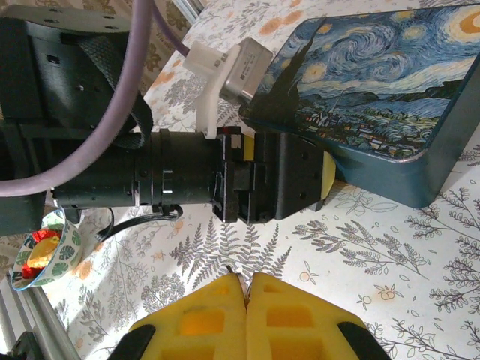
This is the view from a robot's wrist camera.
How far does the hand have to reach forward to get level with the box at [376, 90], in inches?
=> Looks like 5.7 inches.
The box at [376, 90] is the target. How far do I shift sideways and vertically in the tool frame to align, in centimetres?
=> Shift 9.5 centimetres to the right and 4.2 centimetres up.
